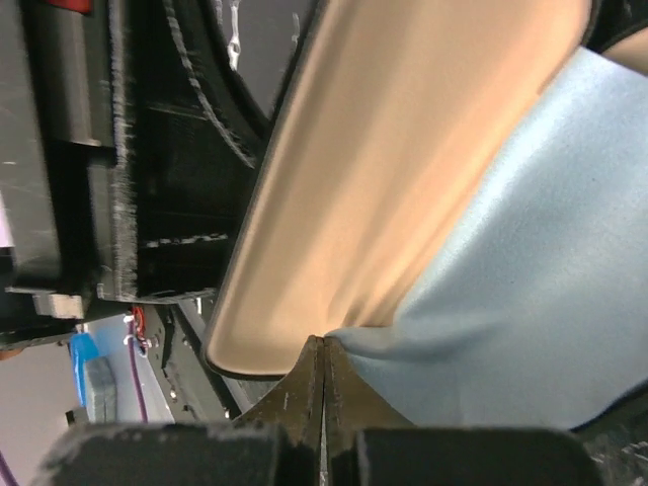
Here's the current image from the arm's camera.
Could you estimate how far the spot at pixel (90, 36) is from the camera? 0.077 metres
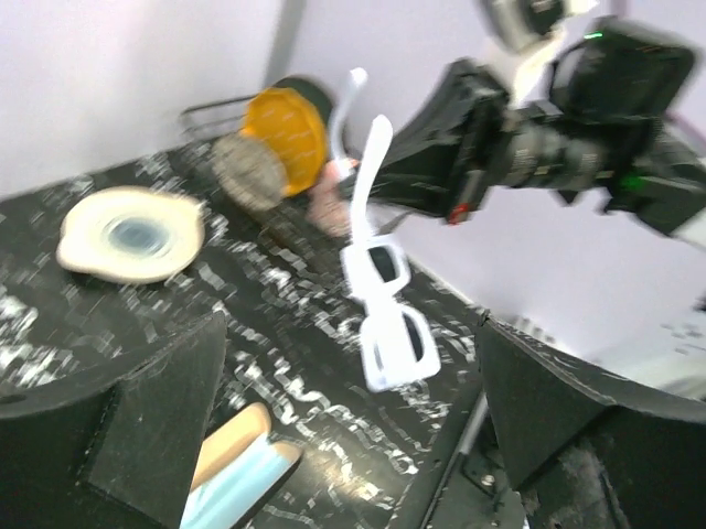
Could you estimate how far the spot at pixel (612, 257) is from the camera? 0.771 metres
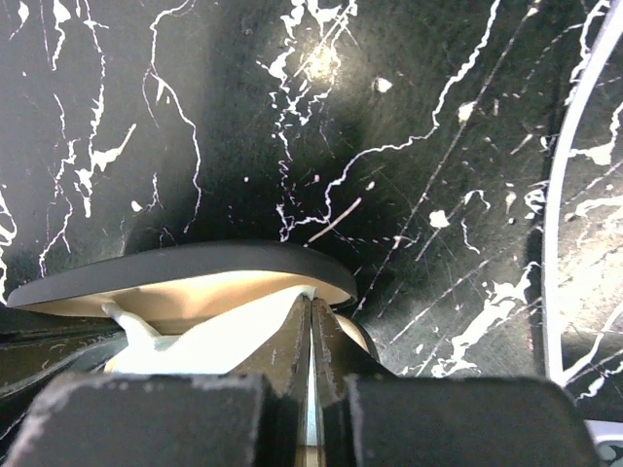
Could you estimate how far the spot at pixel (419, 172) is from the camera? 0.128 metres
